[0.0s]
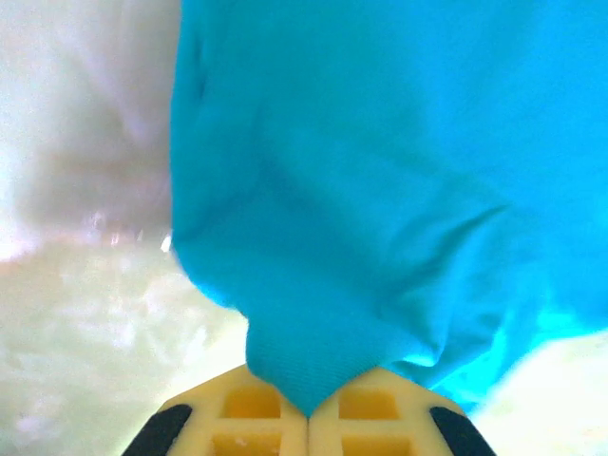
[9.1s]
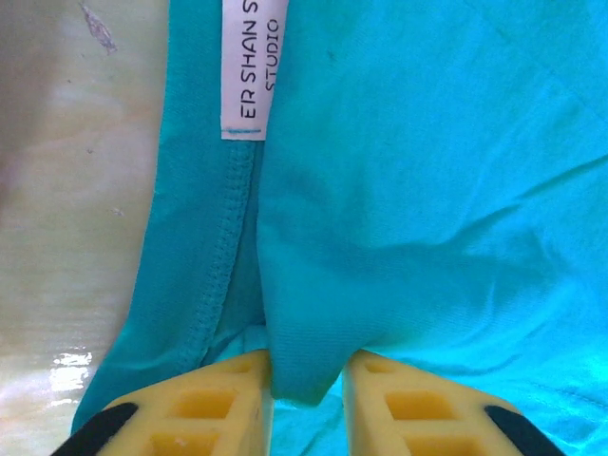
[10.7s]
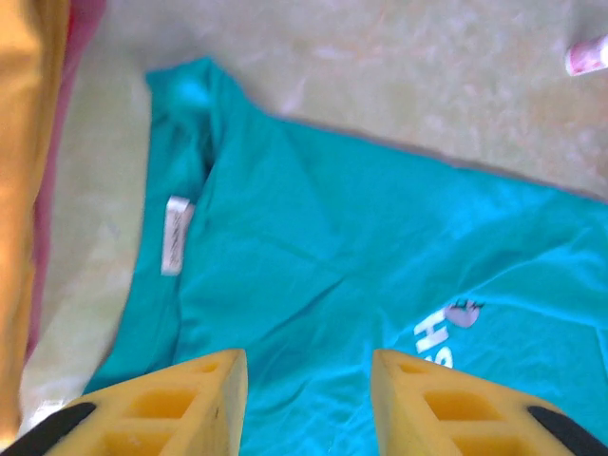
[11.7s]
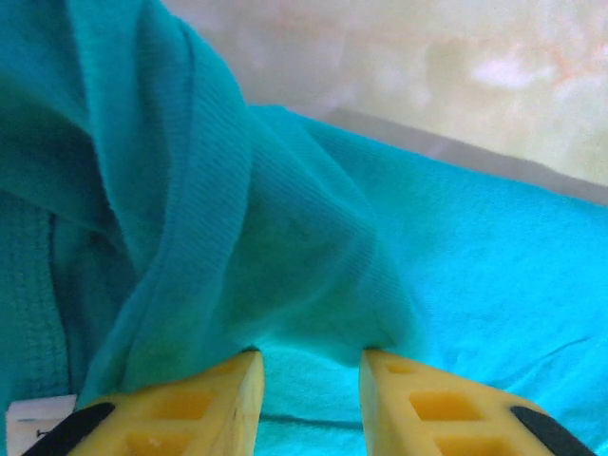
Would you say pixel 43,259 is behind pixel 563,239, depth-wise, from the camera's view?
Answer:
nope
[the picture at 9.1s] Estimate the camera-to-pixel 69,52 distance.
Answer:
80 millimeters
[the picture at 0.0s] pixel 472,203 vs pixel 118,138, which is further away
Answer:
pixel 472,203
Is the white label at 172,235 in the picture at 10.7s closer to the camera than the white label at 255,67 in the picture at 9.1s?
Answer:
nope
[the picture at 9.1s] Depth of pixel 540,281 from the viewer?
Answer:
122 millimeters
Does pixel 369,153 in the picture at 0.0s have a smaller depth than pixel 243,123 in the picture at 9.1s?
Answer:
nope
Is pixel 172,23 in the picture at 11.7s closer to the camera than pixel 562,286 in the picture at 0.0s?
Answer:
yep
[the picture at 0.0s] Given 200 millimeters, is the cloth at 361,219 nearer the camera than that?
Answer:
yep
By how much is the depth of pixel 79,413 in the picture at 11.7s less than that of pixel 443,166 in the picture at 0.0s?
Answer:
70 millimeters
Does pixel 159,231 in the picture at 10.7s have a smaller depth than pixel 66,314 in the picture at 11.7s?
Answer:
nope
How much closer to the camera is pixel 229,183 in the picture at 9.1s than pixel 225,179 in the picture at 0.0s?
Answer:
27 millimeters
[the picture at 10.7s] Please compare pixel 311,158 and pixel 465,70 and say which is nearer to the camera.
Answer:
pixel 311,158
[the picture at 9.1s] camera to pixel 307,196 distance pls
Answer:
95 millimeters
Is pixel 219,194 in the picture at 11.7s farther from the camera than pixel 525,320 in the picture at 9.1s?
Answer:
nope
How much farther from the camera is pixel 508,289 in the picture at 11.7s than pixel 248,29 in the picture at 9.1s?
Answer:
38 millimeters
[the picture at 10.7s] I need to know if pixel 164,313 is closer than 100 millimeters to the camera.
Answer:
nope
